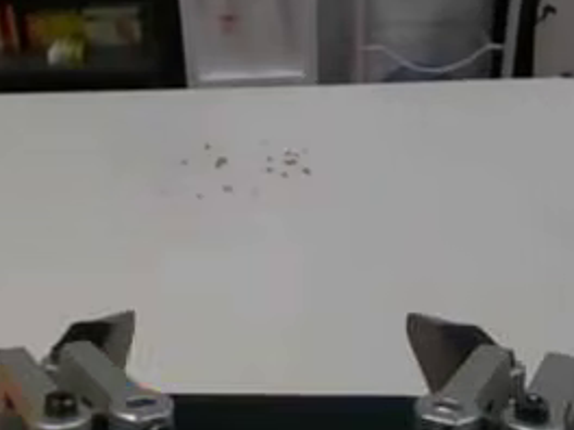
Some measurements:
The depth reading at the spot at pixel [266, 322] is 40.6 cm.
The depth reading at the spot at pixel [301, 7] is 152.2 cm.
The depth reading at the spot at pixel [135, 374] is 37.4 cm.
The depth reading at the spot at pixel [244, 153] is 57.4 cm.
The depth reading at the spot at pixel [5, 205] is 51.7 cm.
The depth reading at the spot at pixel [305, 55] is 157.9 cm.
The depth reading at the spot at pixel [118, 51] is 175.7 cm.
